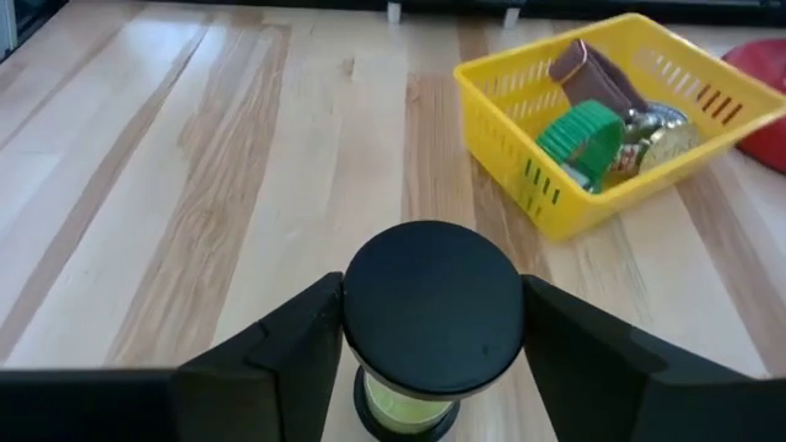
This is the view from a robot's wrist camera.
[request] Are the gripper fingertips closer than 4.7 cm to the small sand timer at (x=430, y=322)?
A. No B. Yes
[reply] B. Yes
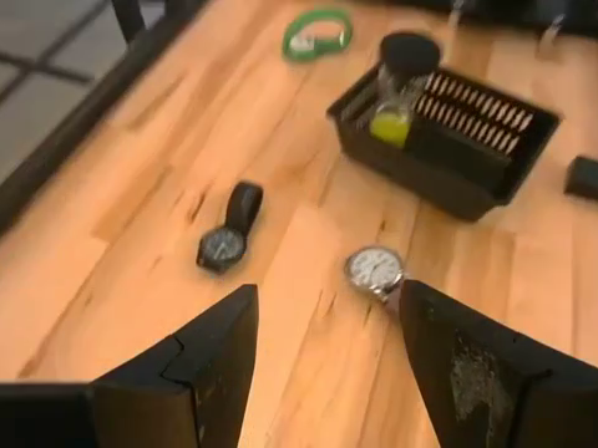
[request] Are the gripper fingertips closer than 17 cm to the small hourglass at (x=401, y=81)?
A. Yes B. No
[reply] B. No
